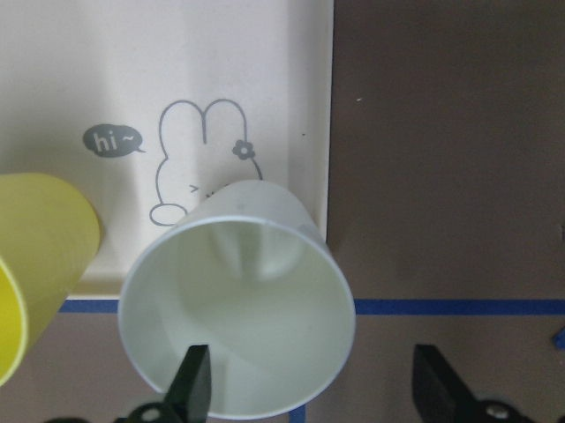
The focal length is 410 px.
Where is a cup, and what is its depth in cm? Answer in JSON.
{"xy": [242, 279], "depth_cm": 21.2}
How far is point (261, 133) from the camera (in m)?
0.193
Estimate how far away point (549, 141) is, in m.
0.197
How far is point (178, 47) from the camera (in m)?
0.180
